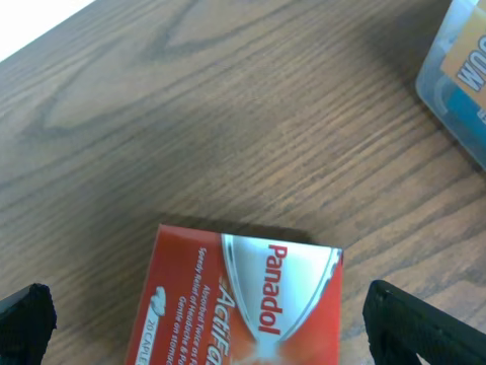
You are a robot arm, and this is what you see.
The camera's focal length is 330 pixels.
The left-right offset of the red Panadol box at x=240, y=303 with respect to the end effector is 0.7 inches right.
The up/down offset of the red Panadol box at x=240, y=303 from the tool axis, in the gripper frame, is 1.4 inches down.
